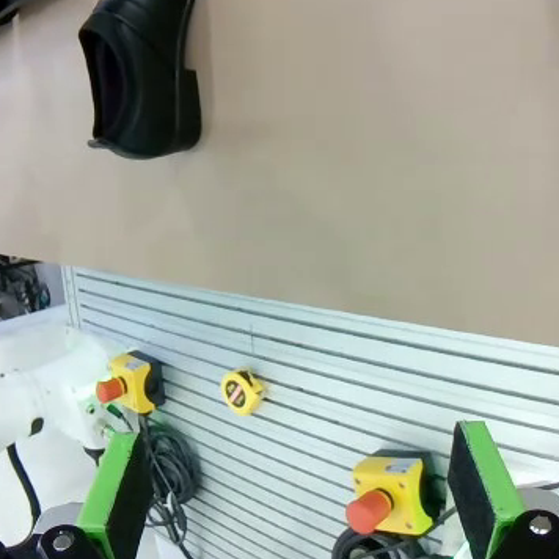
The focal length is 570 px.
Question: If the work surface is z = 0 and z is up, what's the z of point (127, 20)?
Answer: 0.078 m

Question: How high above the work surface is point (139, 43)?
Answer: 0.072 m

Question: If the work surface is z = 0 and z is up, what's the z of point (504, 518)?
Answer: 0.270 m

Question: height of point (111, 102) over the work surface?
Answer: 0.075 m

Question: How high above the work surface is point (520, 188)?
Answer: 0.000 m

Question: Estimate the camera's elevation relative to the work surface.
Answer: 0.357 m

